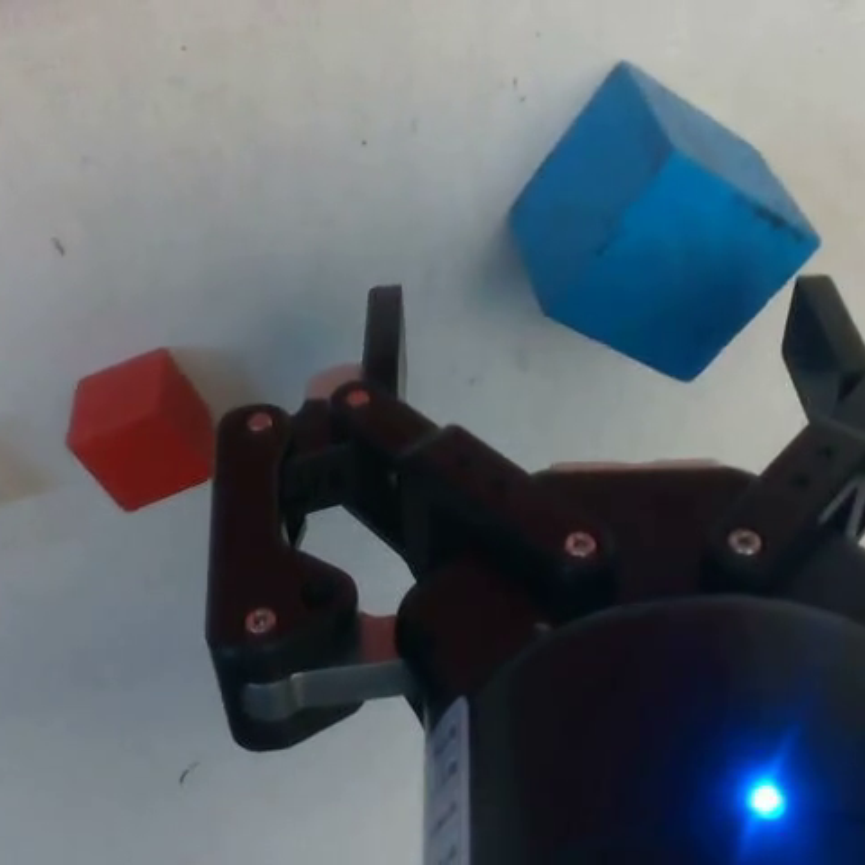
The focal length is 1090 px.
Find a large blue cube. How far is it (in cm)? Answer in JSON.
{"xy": [658, 220], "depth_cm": 24.4}
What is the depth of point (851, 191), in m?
0.310
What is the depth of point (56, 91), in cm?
26.2
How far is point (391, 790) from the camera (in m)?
0.483
